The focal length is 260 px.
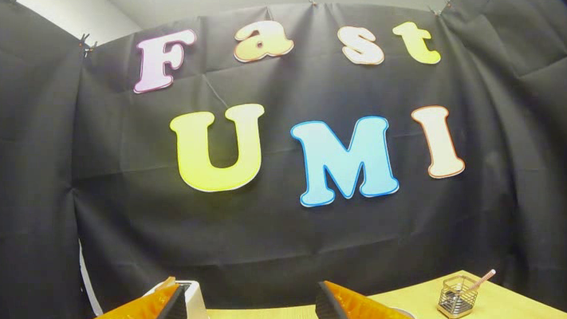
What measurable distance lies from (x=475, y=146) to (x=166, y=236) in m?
1.221

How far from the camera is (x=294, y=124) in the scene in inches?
33.22

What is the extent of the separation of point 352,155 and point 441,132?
395 millimetres

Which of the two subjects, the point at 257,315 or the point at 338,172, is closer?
the point at 257,315

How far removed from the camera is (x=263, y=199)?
78.0cm

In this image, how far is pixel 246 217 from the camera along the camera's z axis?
30.14 inches

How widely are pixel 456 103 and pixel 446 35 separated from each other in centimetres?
47.4

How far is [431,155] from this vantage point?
33.00 inches

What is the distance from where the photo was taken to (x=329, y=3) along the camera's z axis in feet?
3.290

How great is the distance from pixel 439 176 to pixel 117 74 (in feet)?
4.337

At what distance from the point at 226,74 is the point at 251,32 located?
260 millimetres

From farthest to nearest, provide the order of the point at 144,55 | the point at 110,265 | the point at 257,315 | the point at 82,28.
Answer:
1. the point at 82,28
2. the point at 144,55
3. the point at 110,265
4. the point at 257,315

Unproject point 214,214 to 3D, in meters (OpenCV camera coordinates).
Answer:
(-0.211, 0.193, 0.763)

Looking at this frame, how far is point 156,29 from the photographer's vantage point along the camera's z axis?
0.942 meters

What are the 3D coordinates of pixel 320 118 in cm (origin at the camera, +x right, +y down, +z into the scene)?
(12.6, -15.7, 85.3)

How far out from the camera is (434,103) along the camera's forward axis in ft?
2.921

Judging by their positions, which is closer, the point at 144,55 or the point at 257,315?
the point at 257,315

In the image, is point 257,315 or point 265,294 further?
point 265,294

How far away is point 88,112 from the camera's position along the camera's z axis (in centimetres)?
83.2

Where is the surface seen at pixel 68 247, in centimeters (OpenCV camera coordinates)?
(-77.0, 34.6, 65.1)

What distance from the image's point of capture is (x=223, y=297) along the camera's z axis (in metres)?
0.701

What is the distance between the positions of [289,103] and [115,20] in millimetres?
1777

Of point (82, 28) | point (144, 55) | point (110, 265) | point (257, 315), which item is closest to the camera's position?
point (257, 315)
